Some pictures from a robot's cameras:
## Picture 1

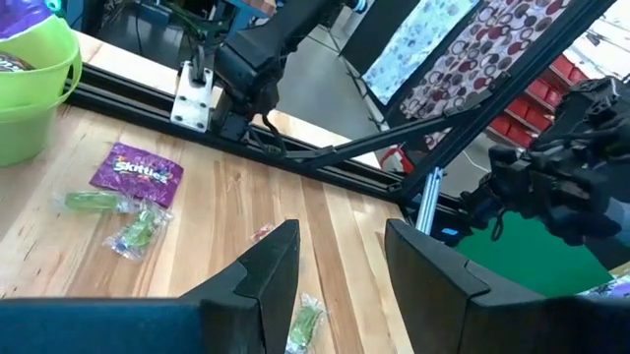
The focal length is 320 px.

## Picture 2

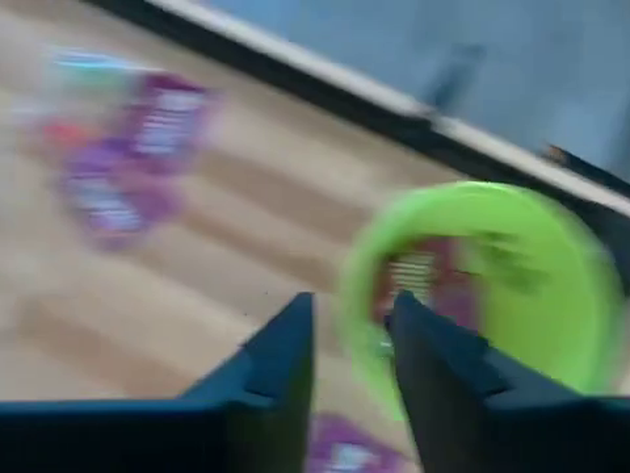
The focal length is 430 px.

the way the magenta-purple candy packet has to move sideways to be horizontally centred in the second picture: right.
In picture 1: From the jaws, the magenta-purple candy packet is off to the left as seen in the photo.
